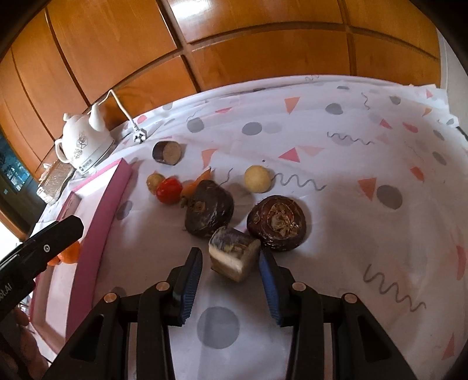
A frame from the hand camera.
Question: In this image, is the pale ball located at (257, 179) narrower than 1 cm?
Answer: no

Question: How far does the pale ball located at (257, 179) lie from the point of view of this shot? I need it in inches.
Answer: It's roughly 6.3 in from the lens.

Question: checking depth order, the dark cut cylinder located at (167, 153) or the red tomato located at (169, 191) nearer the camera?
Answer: Pretty sure it's the red tomato.

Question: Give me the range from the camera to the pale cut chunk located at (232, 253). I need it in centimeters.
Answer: The depth is 10.5 cm.

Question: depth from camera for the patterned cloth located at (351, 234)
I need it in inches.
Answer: The patterned cloth located at (351, 234) sits about 4.6 in away.

